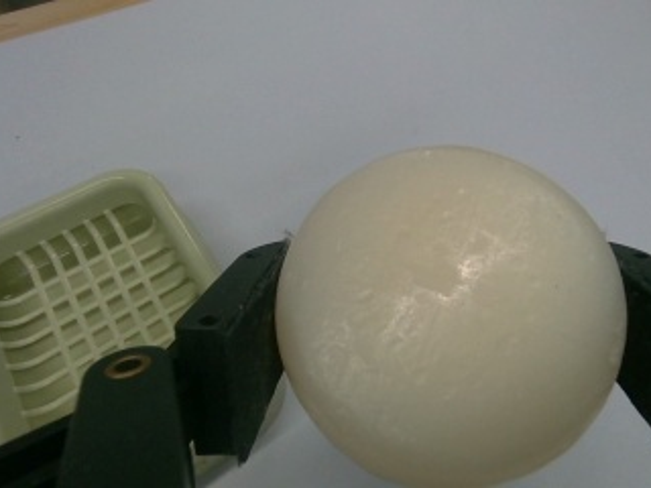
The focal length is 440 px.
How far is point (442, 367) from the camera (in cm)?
6.6
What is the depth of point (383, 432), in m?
0.066
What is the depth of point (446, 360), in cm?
6.6
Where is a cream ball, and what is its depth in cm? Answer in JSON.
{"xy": [450, 303], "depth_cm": 6.9}
